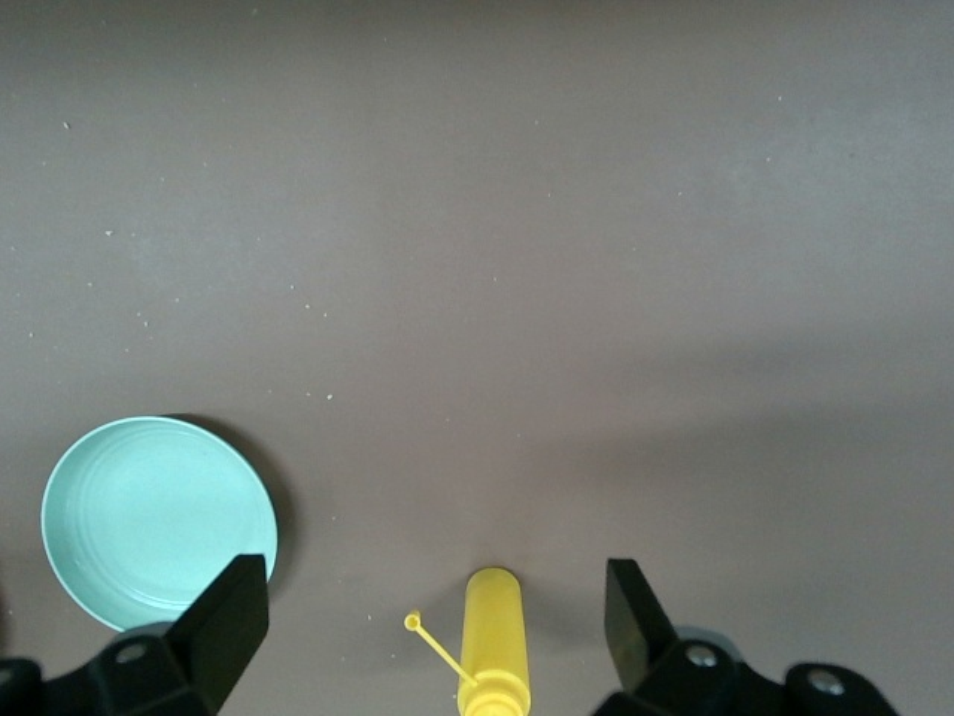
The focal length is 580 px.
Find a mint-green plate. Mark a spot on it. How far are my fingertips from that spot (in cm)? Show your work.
Where the fingertips would meet: at (442, 570), depth ≈ 16.4 cm
Mint-green plate: at (154, 503), depth ≈ 49.7 cm
Ahead = object depth - fingertip depth = 49.7 - 16.4 = 33.3 cm
Right of the fingertips ≈ -27.3 cm
Down from the fingertips ≈ 6.5 cm
Straight-line distance = √(ahead² + right² + down²) = √(33.3² + (-27.3)² + 6.5²) = 43.5 cm
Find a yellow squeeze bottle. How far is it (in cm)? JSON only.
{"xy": [492, 670], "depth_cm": 37.3}
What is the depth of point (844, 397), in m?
0.471
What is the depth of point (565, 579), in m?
0.502
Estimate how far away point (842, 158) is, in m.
0.445
